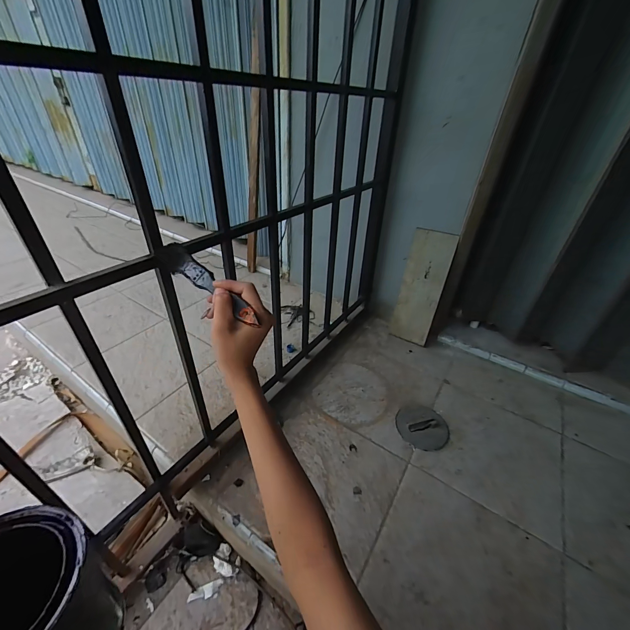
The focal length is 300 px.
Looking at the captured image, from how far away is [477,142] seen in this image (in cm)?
70.5

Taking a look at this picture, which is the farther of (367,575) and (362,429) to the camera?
(362,429)

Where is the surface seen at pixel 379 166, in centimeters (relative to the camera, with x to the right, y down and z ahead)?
(17.8, -40.8, 82.2)

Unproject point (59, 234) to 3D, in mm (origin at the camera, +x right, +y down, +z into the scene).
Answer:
(-1288, -406, 1504)

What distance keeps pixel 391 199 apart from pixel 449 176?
167 mm

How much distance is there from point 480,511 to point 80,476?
89.3 cm

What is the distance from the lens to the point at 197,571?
60.3 cm

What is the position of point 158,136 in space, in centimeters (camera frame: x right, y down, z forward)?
(-74.2, -84.6, 141.7)

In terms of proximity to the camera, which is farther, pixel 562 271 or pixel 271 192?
pixel 562 271

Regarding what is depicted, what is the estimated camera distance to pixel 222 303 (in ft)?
1.054

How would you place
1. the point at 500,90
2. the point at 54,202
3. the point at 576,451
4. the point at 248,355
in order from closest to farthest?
the point at 248,355
the point at 500,90
the point at 576,451
the point at 54,202

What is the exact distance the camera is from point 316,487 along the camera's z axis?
0.625m

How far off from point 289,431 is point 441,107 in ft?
2.828

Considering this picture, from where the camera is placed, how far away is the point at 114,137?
1582mm

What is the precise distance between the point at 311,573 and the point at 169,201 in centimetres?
172.5

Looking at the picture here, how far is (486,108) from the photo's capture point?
26.13 inches

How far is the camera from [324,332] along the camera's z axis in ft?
3.023

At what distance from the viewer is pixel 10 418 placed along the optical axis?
81.4cm

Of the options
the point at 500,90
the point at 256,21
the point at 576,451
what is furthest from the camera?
the point at 576,451

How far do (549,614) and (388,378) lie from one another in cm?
52.4

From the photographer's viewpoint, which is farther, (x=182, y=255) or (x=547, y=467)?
(x=547, y=467)

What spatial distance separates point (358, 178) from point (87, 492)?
98.4 cm

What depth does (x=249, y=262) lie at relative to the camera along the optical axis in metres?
1.294
